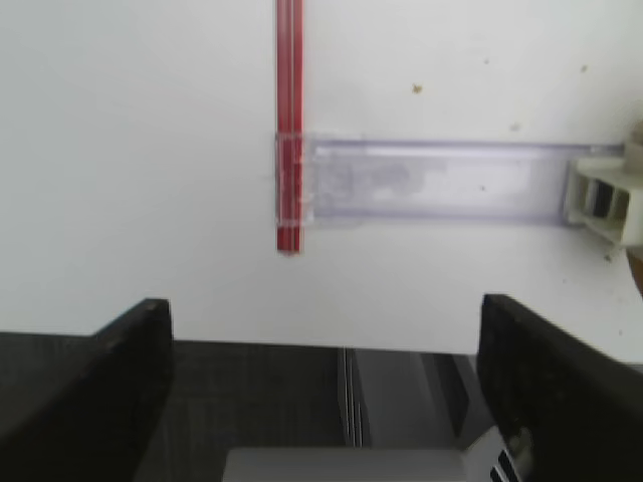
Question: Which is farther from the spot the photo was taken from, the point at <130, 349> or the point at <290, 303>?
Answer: The point at <290, 303> is deeper.

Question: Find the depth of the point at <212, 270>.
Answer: That's 22.7 cm.

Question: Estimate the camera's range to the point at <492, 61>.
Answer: It's roughly 19.5 cm from the lens.

